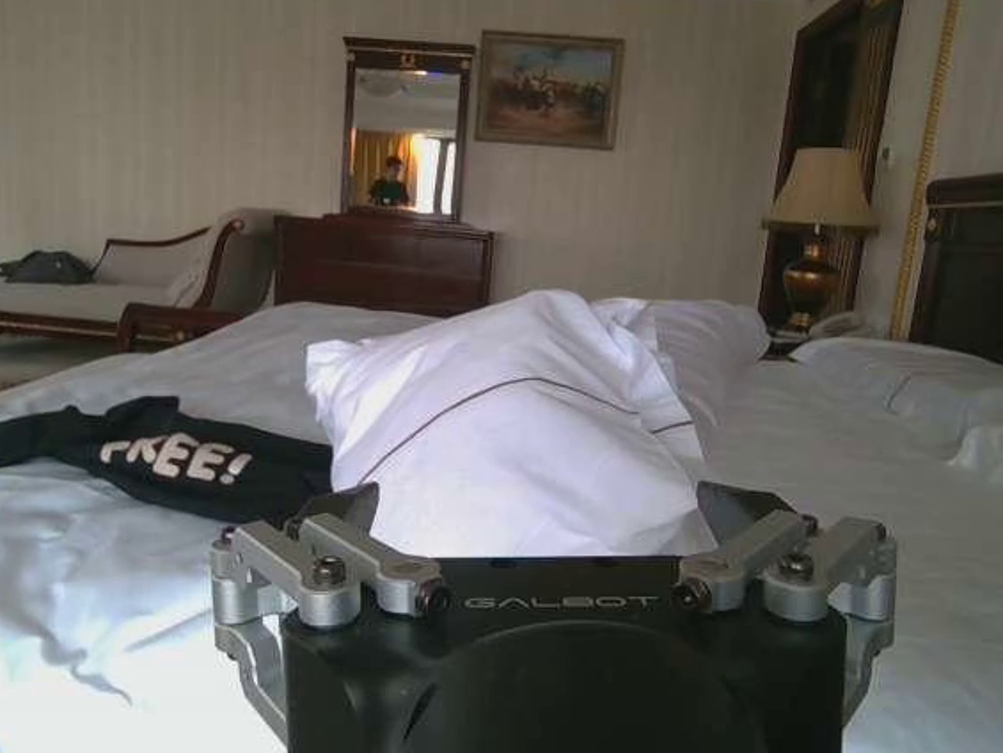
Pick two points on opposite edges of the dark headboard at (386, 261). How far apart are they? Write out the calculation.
True size ≈ 111.3 cm
Opposite edges: (278, 253), (491, 270)
Apparent size = √((491 - 278)² + (270 - 253)²) = 214 px
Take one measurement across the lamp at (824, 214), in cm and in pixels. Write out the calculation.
True size ≈ 58.4 cm
Opposite edges: (786, 295), (854, 152)
Apparent size = √((854 - 786)² + (295 - 152)²) = 158 px
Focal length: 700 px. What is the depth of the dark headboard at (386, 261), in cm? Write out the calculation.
Distance from the camera = focal length · true size / apparent size = 700 · 111.3 / 214 = 364.1 cm
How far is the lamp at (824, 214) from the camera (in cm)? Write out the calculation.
Distance from the camera = focal length · true size / apparent size = 700 · 58.4 / 158 = 258.7 cm
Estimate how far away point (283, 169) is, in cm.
401.6
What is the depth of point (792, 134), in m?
3.69
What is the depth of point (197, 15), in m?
3.90
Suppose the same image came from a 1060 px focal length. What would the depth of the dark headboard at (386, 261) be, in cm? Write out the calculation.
Distance from the camera = focal length · true size / apparent size = 1060 · 111.3 / 214 = 551.3 cm
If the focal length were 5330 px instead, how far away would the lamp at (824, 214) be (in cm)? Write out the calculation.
Distance from the camera = focal length · true size / apparent size = 5330 · 58.4 / 158 = 1970.1 cm
